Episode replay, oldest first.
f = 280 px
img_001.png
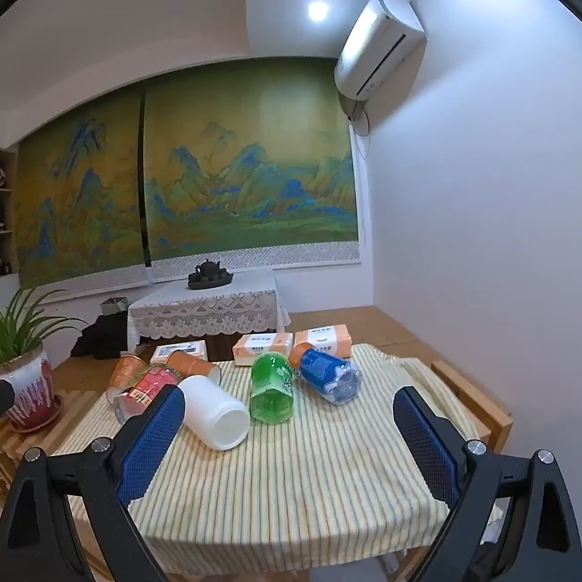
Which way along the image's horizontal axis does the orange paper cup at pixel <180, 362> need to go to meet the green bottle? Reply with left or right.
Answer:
right
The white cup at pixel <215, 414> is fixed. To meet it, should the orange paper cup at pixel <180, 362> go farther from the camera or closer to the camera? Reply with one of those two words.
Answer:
closer
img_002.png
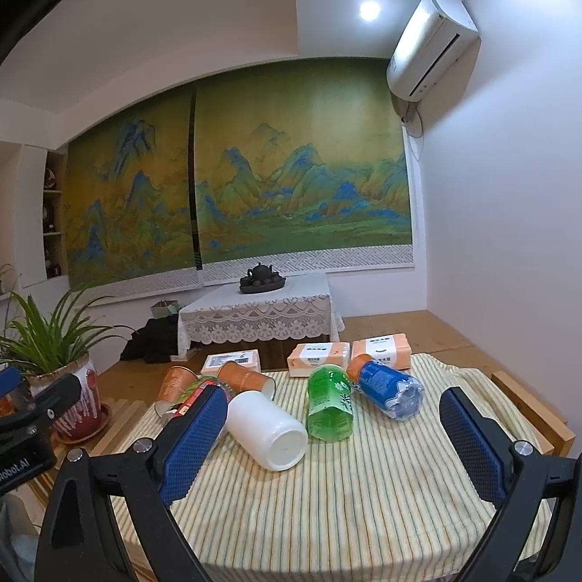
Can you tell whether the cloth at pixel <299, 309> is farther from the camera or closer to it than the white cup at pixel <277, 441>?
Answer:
farther
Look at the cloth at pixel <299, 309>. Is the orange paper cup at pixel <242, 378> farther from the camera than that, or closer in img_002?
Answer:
closer
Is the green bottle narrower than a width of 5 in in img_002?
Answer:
yes
